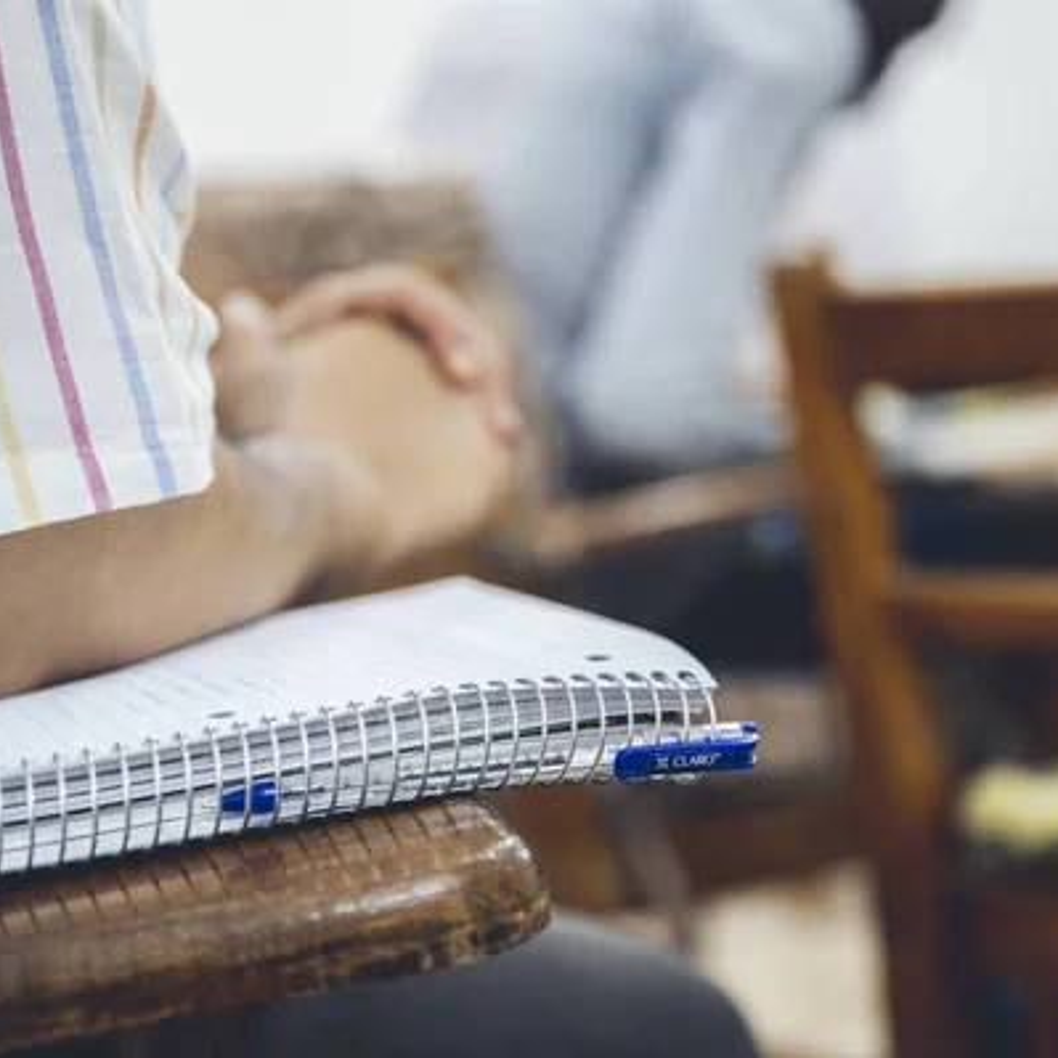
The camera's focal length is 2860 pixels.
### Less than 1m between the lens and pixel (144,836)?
yep

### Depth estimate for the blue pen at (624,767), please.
By my estimate, the blue pen at (624,767) is 0.713m from the camera.

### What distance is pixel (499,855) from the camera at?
Along the camera's viewing axis, pixel (499,855) is 0.688m out.

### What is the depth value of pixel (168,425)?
The estimated depth of pixel (168,425) from the camera is 0.734m.

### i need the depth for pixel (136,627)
Seen from the camera, pixel (136,627) lies at a depth of 0.761m.

